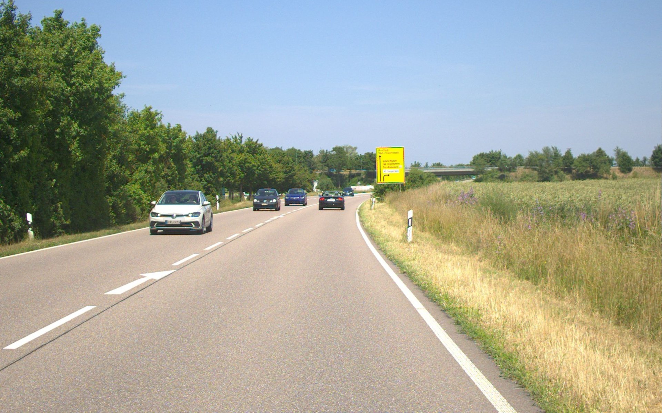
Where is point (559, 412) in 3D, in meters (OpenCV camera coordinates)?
(1.56, 1.41, 7.96)

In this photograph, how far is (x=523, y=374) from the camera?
9442mm

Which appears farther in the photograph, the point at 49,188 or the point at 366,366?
the point at 49,188

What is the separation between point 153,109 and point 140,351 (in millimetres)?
50343

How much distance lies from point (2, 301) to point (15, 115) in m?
17.8

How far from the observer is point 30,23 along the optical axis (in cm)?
3385

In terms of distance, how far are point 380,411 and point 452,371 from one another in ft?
6.66

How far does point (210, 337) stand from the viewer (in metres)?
12.0

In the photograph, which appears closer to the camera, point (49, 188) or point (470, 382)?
point (470, 382)

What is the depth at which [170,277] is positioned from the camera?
19.8m

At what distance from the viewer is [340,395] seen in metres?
8.88

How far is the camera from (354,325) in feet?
42.7

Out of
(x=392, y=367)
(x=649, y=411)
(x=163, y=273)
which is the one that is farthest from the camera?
(x=163, y=273)

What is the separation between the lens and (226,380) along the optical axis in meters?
9.28

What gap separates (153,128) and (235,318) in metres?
46.3

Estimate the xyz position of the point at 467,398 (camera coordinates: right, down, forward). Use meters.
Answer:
(1.02, 1.43, 8.68)

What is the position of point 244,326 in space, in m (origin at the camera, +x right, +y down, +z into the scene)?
(-0.92, 1.35, 12.84)

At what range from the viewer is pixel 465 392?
8926 millimetres

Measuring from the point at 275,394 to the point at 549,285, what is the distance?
12329 millimetres

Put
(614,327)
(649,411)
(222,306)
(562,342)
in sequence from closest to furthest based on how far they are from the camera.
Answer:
(649,411) → (562,342) → (614,327) → (222,306)

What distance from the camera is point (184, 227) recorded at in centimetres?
3885

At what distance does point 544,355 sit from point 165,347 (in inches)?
139

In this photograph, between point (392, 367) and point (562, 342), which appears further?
point (562, 342)
